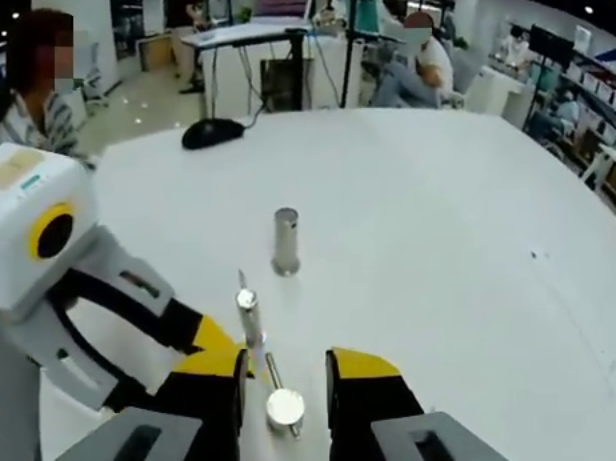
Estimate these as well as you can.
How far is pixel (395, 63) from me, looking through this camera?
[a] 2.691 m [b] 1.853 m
[b]
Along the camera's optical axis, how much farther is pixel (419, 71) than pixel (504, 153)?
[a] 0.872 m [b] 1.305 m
[b]
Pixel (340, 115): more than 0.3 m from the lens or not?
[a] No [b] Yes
[b]
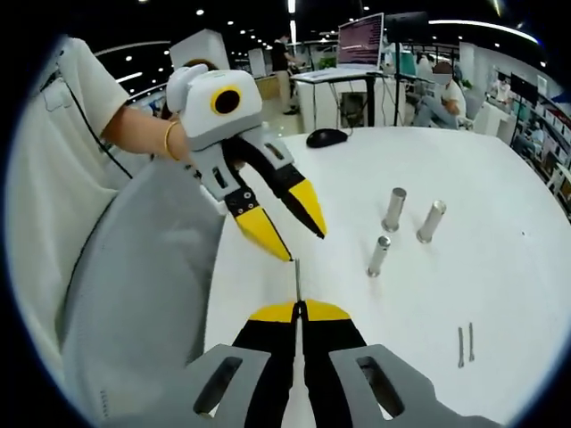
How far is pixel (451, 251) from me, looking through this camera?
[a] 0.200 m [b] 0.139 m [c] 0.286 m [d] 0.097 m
[a]
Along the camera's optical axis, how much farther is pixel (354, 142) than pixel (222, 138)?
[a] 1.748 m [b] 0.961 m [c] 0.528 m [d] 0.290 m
[d]
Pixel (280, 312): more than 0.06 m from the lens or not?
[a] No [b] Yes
[b]
